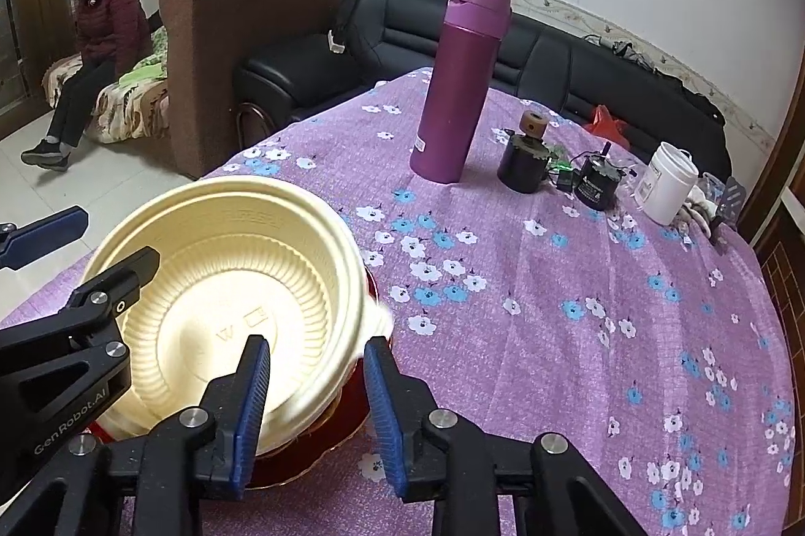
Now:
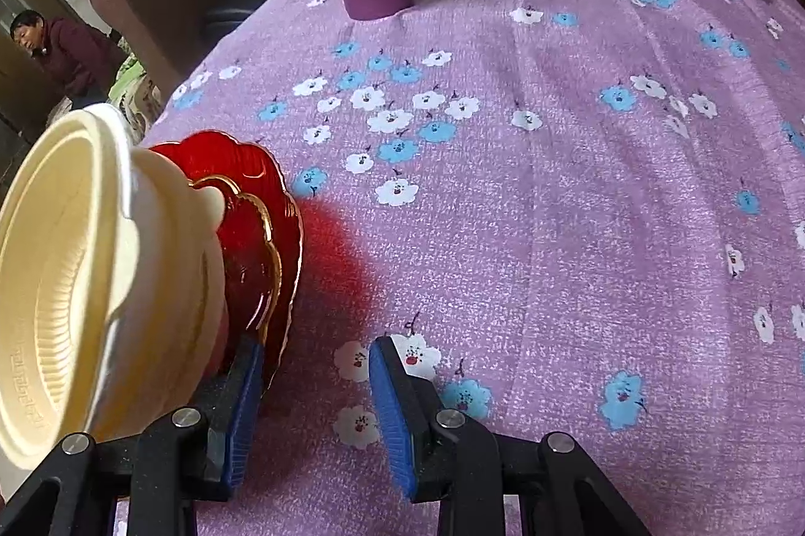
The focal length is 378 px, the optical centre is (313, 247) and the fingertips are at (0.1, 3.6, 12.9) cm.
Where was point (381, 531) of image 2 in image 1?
out of view
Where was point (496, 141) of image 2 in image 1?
[490, 314]
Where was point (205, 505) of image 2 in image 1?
[218, 505]
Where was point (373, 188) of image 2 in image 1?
[406, 316]
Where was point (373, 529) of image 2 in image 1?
[378, 534]
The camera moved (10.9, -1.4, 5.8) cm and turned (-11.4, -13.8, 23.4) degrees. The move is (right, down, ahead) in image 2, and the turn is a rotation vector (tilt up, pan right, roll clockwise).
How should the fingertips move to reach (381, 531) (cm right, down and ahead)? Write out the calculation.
In image 1: out of view, so can't triangulate
Depth by eye ≈ 11.4 cm
Right of the camera ≈ 2.6 cm
Down from the camera ≈ 11.0 cm
From the fingertips = (right, down, depth) - fingertips = (2.6, 11.0, 11.4) - (0.1, 3.6, 12.9) = (2.5, 7.4, -1.5) cm
Between the fingers? no
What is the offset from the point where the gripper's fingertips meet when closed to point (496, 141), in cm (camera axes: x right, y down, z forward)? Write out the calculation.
In image 1: (490, 314)
Lens distortion: too large to triangulate
Depth by eye ≈ 18.3 cm
Right of the camera ≈ 10.0 cm
Down from the camera ≈ -5.8 cm
From the fingertips = (right, down, depth) - fingertips = (10.0, -5.8, 18.3) - (0.1, 3.6, 12.9) = (9.9, -9.4, 5.4) cm
Between the fingers? no
